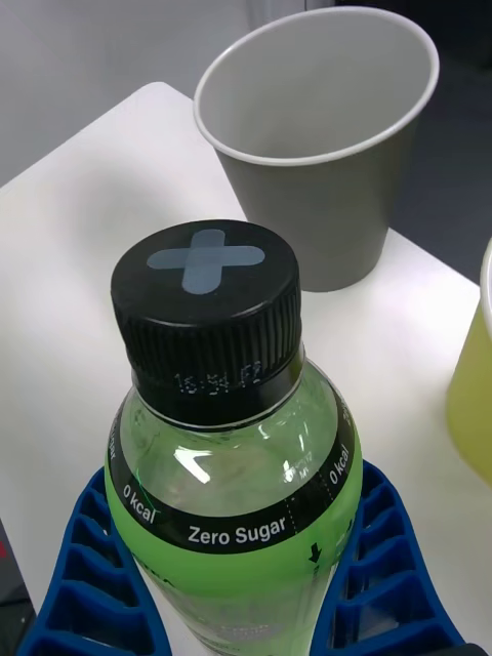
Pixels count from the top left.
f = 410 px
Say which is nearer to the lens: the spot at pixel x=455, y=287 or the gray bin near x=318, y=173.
The gray bin near x=318, y=173.
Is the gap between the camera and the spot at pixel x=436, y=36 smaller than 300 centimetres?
Yes.
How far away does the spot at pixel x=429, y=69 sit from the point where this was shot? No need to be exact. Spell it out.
Thirty-two centimetres.
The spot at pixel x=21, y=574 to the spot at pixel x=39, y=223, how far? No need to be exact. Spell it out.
Fifty-four centimetres.
